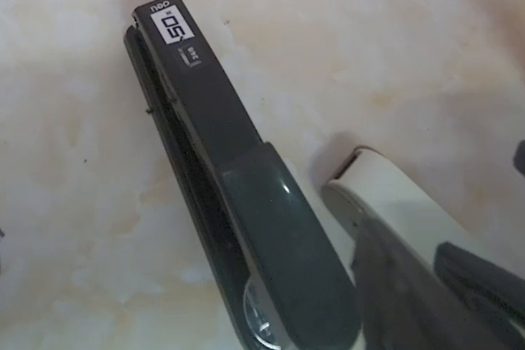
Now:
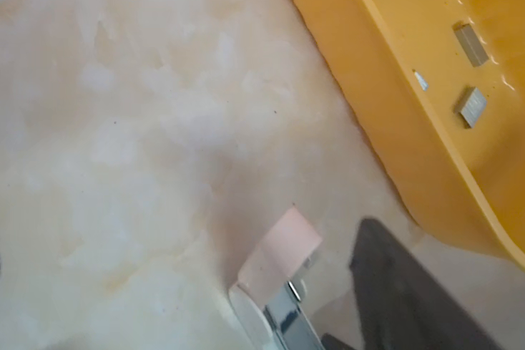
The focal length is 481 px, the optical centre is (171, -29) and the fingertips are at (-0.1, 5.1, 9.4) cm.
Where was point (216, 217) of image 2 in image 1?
[466, 66]
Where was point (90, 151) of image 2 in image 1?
[346, 1]
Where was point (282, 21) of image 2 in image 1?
out of view
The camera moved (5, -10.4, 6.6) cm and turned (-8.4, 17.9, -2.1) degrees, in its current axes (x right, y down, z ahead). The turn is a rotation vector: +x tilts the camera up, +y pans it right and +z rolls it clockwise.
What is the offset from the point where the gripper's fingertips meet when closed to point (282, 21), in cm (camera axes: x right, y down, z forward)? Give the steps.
Match in image 1: out of view, so can't triangulate
Estimated depth ≈ 30.0 cm
Right of the camera ≈ 6.9 cm
Down from the camera ≈ 2.9 cm
From the fingertips = (right, down, depth) − fingertips = (6.9, 2.9, 30.0) − (-0.1, 5.1, 9.4) = (7.0, -2.2, 20.6) cm
Between the fingers? no
